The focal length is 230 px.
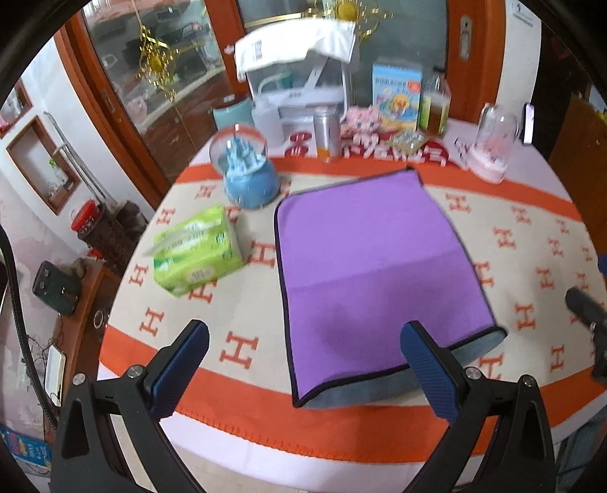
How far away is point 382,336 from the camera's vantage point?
261mm

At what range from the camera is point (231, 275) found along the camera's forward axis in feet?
1.129

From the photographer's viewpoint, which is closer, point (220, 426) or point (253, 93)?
point (220, 426)

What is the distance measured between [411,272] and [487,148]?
349 millimetres

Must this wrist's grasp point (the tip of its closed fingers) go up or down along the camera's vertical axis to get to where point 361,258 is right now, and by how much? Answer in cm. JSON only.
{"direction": "up", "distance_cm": 3.3}

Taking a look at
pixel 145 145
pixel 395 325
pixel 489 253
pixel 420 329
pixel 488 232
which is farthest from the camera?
pixel 145 145

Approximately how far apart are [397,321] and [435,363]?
210 mm

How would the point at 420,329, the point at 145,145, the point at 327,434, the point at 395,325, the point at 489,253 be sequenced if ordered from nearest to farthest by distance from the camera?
the point at 420,329, the point at 327,434, the point at 395,325, the point at 489,253, the point at 145,145

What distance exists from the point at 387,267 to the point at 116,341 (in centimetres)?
47.7

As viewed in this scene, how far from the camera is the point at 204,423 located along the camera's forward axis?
229mm

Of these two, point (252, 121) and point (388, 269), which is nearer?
point (388, 269)

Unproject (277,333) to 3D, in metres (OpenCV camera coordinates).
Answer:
(-0.031, 0.099, 0.288)

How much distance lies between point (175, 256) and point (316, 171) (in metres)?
0.305

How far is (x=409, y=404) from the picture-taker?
213 mm

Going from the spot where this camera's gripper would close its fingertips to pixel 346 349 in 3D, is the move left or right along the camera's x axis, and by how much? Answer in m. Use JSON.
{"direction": "right", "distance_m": 0.053}

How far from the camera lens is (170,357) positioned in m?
0.074

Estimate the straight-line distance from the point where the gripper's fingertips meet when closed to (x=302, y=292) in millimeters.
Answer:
178

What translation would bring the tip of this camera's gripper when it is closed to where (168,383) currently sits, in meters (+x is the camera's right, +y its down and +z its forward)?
(-0.049, 0.012, -0.064)

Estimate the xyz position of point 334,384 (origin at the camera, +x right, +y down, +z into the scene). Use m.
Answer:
(0.035, 0.137, 0.222)

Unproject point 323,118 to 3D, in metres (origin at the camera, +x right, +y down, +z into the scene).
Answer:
(0.040, -0.258, 0.380)

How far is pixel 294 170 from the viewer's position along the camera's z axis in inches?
17.89

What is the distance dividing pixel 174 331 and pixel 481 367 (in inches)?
17.35

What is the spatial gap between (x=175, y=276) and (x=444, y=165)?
555 millimetres

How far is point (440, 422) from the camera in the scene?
0.626ft

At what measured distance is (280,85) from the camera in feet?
1.567

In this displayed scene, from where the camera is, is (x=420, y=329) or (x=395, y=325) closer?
(x=420, y=329)

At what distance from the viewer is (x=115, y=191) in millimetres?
1115
